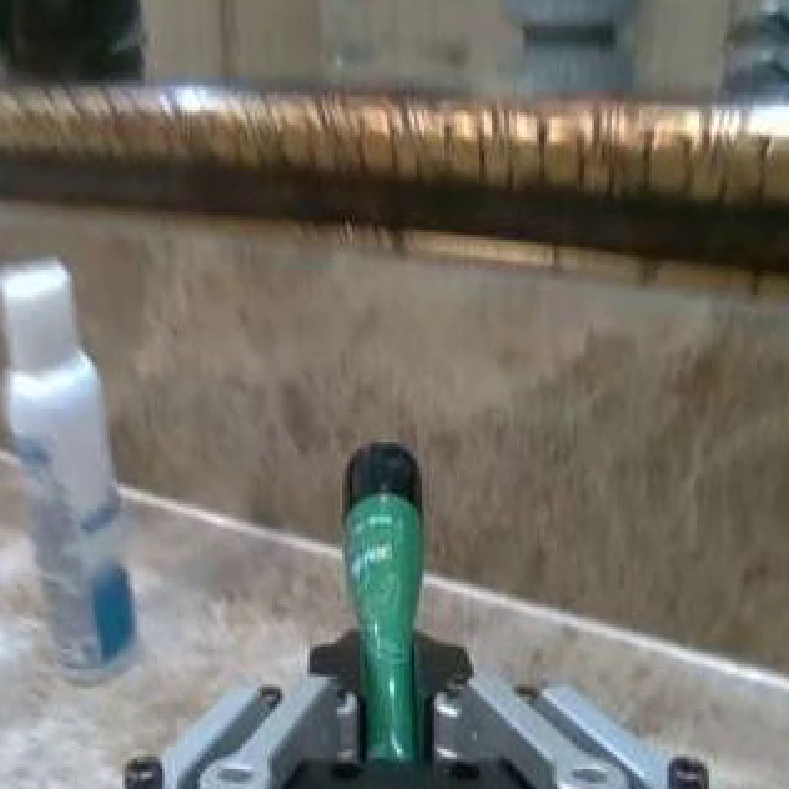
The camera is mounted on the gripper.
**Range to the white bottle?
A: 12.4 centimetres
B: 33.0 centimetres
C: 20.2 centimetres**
B

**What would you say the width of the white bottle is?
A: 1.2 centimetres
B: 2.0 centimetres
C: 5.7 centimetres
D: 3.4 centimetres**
D

